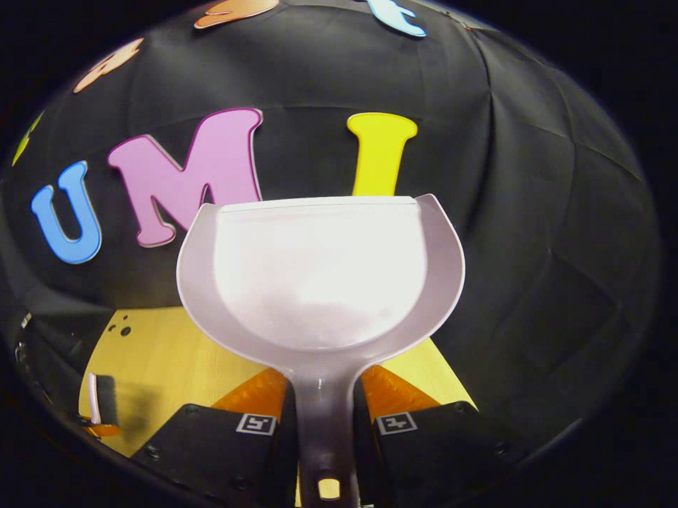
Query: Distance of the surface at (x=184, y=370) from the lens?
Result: 24.5 centimetres
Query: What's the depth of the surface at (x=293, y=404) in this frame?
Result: 7.9 centimetres
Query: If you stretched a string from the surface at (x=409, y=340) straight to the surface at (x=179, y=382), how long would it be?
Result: 33.9 centimetres
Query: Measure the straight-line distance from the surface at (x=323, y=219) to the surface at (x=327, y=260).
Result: 3.9 centimetres
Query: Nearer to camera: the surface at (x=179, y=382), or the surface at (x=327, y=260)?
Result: the surface at (x=327, y=260)
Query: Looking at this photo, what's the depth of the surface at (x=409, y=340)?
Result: 12.1 centimetres
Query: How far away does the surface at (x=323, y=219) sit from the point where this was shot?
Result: 18.2 centimetres
